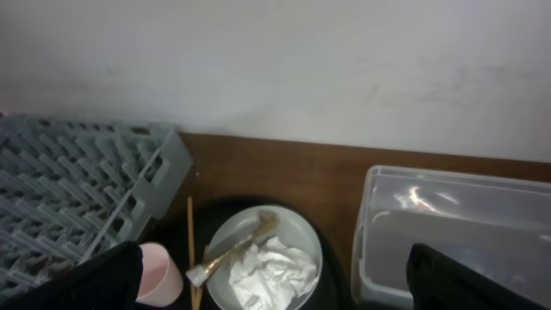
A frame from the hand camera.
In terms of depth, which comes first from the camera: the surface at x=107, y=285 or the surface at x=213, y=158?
the surface at x=107, y=285
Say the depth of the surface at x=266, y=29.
45.9 centimeters
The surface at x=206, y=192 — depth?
56.7 centimeters
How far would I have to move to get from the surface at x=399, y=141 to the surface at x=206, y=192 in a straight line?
40.4 centimeters
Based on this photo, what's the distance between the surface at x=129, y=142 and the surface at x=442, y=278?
67.5 centimeters
